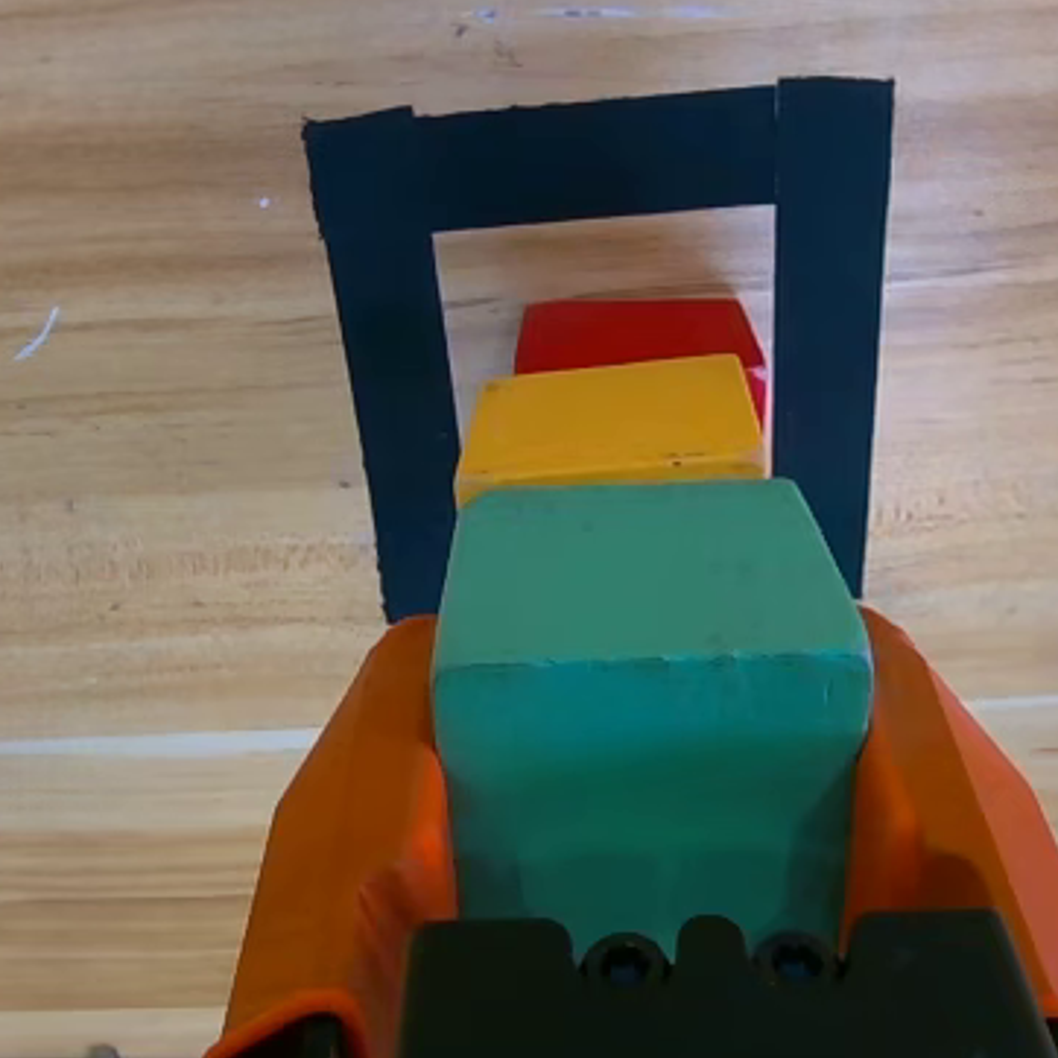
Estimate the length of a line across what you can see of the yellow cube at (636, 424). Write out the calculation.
Physical size ~ 3.9 cm
Edges: (468, 441), (756, 413)
Apparent size = sqrt((756 - 468)**2 + (441 - 413)**2) = 289 px
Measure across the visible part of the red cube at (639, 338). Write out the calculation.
Physical size ~ 4.5 cm
Edges: (525, 315), (763, 364)
Apparent size = sqrt((763 - 525)**2 + (364 - 315)**2) = 243 px
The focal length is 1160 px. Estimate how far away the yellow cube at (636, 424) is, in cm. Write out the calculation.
Distance from the camera = focal length * physical size / apparent size = 1160 * 3.9 / 289 = 15.7 cm
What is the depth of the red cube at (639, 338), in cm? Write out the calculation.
Distance from the camera = focal length * physical size / apparent size = 1160 * 4.5 / 243 = 21.5 cm
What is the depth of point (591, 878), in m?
0.121
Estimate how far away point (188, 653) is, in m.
0.257
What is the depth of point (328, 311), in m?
0.218
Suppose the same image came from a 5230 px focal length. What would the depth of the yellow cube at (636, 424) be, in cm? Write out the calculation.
Distance from the camera = focal length * physical size / apparent size = 5230 * 3.9 / 289 = 70.6 cm
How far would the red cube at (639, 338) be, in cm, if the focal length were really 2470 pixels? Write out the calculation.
Distance from the camera = focal length * physical size / apparent size = 2470 * 4.5 / 243 = 45.7 cm
